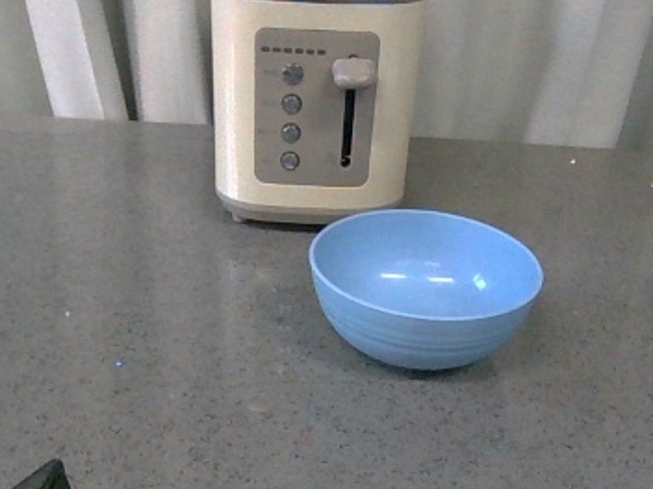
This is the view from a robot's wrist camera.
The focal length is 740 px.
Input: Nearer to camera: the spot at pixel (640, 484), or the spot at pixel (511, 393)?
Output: Looks like the spot at pixel (640, 484).
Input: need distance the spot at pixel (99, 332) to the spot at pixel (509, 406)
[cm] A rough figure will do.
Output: It's about 25cm.
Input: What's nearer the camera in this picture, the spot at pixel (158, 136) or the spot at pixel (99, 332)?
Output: The spot at pixel (99, 332) is closest.
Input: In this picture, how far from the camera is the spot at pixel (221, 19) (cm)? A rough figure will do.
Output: Close to 52cm.
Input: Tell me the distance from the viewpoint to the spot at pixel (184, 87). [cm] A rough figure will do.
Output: Estimated at 80cm.
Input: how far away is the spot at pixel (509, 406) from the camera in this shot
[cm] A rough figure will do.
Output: Roughly 40cm.
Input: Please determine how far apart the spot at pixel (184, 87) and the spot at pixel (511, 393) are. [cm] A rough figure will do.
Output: I get 52cm.
